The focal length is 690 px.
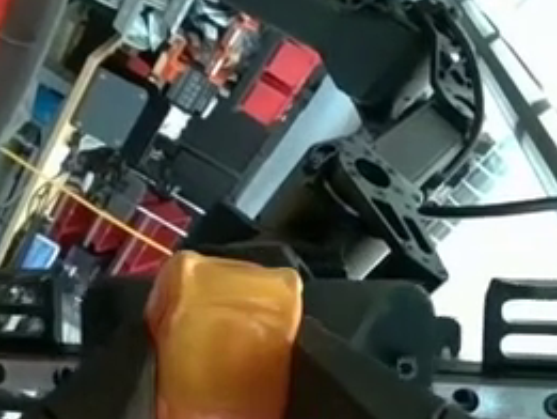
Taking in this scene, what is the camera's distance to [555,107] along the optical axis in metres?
3.25

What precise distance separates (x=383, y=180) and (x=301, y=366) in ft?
0.76

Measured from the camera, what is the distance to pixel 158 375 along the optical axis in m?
0.10

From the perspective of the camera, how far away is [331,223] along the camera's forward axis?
0.29m

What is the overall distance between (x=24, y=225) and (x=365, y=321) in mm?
2585

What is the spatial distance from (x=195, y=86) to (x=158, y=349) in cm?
221.1

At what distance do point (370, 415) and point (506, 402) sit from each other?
0.372 ft

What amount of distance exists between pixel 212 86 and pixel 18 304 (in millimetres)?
2094

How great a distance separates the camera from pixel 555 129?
304.9 cm

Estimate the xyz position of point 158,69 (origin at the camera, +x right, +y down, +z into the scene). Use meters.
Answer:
(-0.397, -0.459, 2.239)

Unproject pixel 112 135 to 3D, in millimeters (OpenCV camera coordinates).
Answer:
(-556, -245, 2239)

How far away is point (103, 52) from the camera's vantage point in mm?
2109

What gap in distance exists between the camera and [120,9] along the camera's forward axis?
2.05 m

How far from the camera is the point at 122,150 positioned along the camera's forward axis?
89.37 inches

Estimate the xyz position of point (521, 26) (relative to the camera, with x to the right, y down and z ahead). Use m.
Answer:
(1.399, -1.077, 4.434)

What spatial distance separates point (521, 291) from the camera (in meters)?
0.17

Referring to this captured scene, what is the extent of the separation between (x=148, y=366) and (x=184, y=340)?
0.035 ft

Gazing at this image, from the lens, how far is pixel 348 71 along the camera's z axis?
52.5cm
